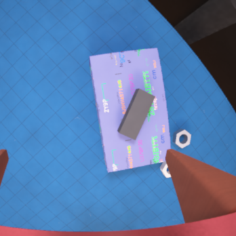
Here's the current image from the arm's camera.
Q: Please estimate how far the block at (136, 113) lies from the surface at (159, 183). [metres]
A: Close to 0.198 metres.
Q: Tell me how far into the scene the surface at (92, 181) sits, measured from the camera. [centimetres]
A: Looks like 40.0 centimetres.
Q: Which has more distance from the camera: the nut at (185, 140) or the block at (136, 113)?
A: The nut, by depth.
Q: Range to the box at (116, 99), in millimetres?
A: It's about 318 millimetres away.
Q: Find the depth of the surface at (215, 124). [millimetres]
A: About 426 millimetres from the camera.
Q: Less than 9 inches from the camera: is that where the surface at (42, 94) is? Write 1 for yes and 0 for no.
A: 0
